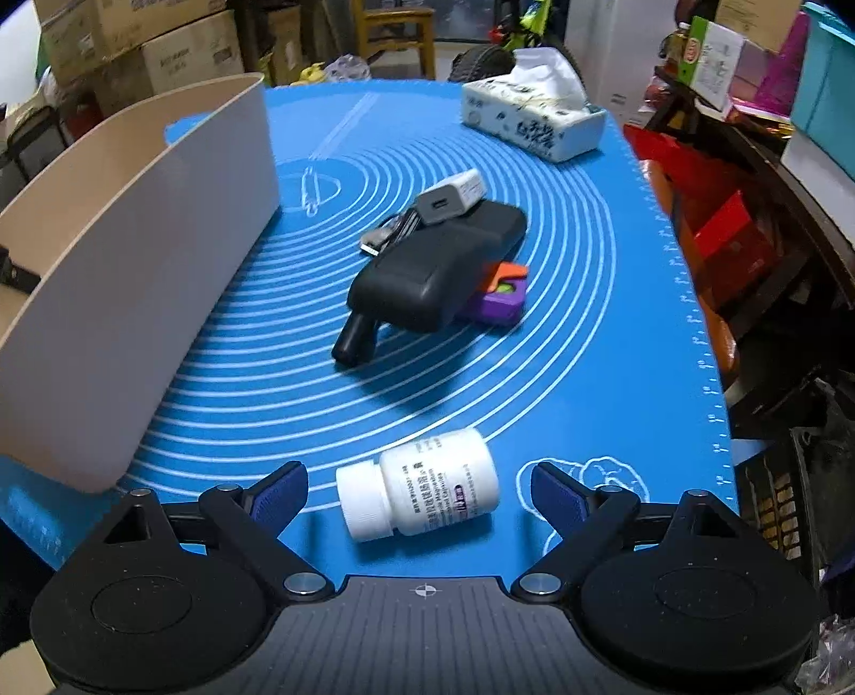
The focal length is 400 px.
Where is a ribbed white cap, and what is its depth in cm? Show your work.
Position in the image: (363, 498)
Endpoints: (341, 507), (387, 495)
Size in the image = sqrt((387 - 341)^2 + (507 - 495)^2) = 48 px
Actual size: about 1.8 cm
Distance from the camera = focal length * actual size / size in the image = 400 * 1.8 / 48 = 15.0 cm
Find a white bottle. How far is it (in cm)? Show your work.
Position in the image: (428, 484)
Endpoints: (342, 508), (494, 465)
Size in the image = sqrt((494 - 342)^2 + (508 - 465)^2) = 158 px
Actual size: about 6.0 cm
Distance from the camera = focal length * actual size / size in the image = 400 * 6.0 / 158 = 15.2 cm
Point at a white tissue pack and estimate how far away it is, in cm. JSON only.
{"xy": [535, 107], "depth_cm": 31.1}
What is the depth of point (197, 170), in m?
0.170
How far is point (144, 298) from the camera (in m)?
0.161
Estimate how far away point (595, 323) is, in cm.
23.3
